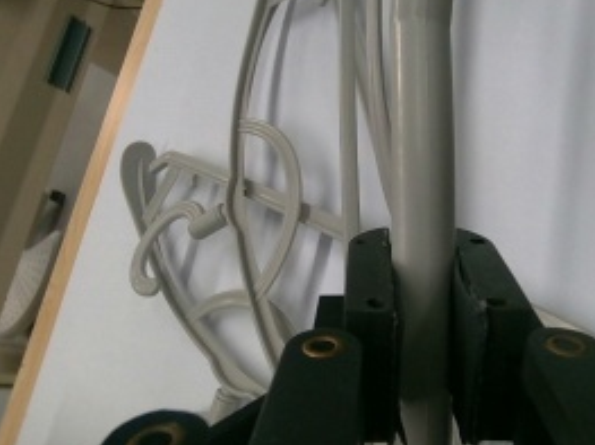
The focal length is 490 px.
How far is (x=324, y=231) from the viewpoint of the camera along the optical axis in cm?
24.9

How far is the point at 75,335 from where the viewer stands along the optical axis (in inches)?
16.70

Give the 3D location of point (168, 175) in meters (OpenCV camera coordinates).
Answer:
(-0.089, -0.033, 0.364)

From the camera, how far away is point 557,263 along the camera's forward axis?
17.9 cm

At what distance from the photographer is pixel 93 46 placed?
5.283ft

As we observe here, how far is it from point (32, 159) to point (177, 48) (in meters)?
1.172

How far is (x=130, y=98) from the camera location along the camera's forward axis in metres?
0.497

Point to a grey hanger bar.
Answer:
[424, 141]

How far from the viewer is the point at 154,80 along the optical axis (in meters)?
0.475

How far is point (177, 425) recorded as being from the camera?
2.46 inches

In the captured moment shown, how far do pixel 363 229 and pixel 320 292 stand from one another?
41 millimetres

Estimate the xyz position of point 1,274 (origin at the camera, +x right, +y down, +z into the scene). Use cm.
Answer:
(-75.8, 13.7, 138.0)

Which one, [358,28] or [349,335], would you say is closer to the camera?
[349,335]

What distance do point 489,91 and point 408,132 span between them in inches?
6.15

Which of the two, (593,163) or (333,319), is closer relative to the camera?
(333,319)

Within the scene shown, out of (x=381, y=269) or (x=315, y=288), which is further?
(x=315, y=288)

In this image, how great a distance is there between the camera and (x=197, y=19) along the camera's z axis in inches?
17.86

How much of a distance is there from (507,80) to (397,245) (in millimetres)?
166
